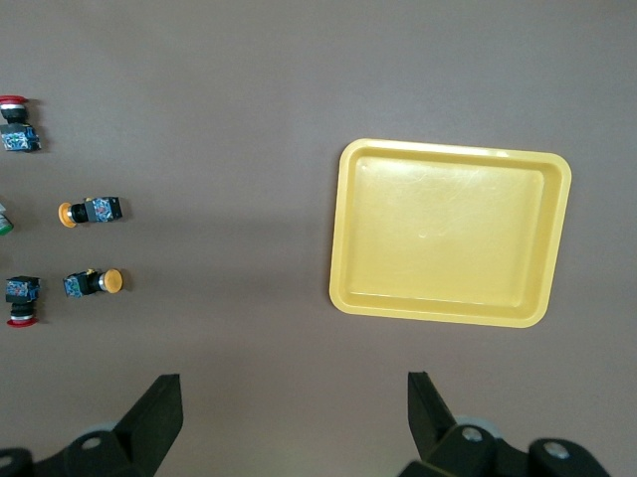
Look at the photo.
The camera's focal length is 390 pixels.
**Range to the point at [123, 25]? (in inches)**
The point at [123, 25] sits about 22.1 inches away.

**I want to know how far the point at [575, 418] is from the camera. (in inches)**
Somewhere near 25.1 inches.

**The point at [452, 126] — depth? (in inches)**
22.3 inches or so.

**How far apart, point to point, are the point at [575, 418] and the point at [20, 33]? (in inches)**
Best guess: 41.9 inches.

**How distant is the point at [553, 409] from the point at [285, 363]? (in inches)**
About 17.9 inches.

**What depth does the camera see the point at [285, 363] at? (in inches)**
Its depth is about 25.3 inches.

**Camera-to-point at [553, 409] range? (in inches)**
The camera is 25.0 inches from the point at [553, 409].

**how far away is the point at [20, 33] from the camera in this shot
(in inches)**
The point at [20, 33] sits about 22.4 inches away.

